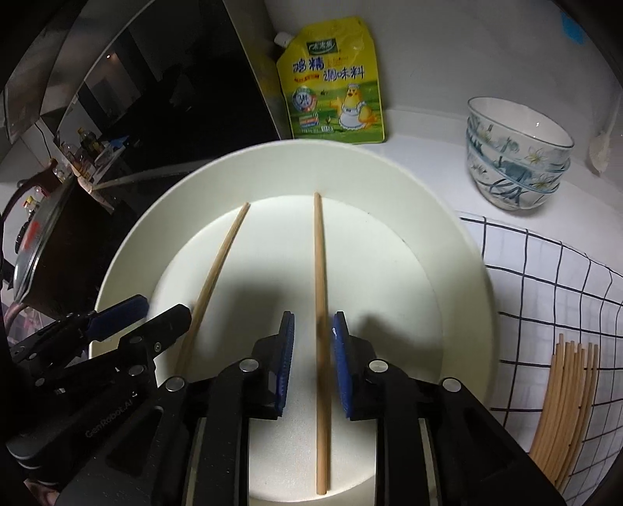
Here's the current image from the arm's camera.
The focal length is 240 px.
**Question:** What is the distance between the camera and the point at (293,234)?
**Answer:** 0.203 m

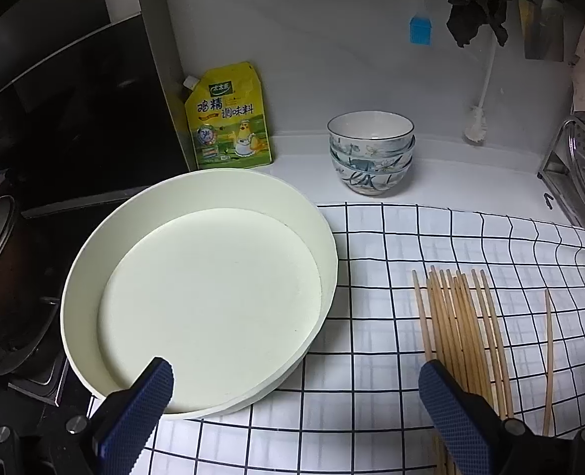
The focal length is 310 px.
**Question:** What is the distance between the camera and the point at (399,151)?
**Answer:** 0.364 m

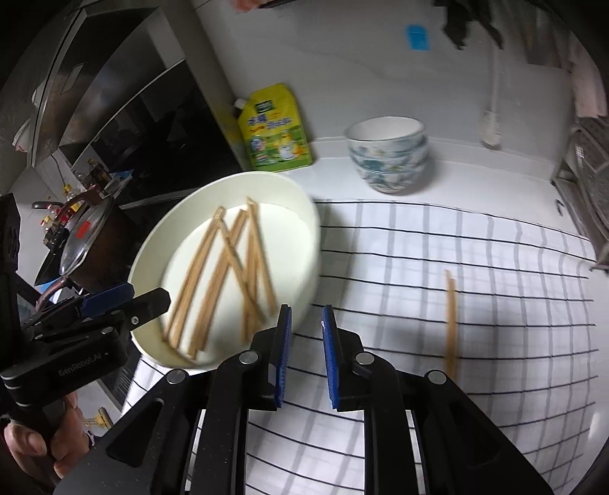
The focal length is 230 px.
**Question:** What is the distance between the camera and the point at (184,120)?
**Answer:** 0.352 m

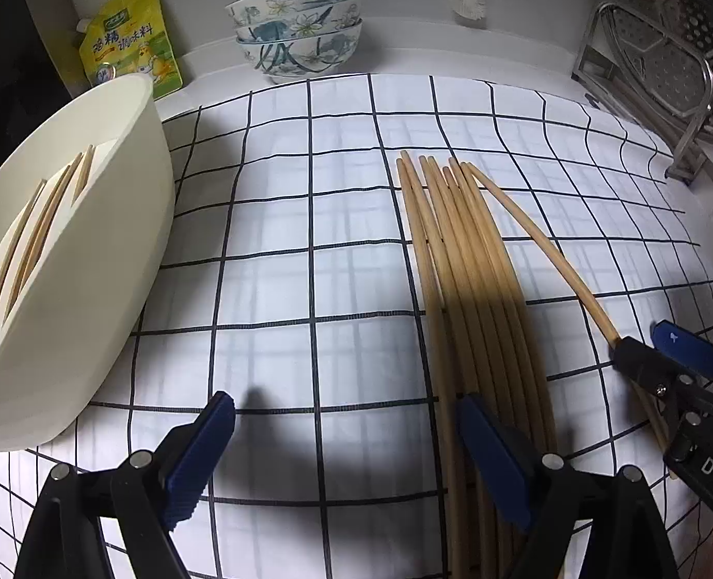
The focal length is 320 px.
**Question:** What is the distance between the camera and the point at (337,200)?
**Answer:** 0.174 m

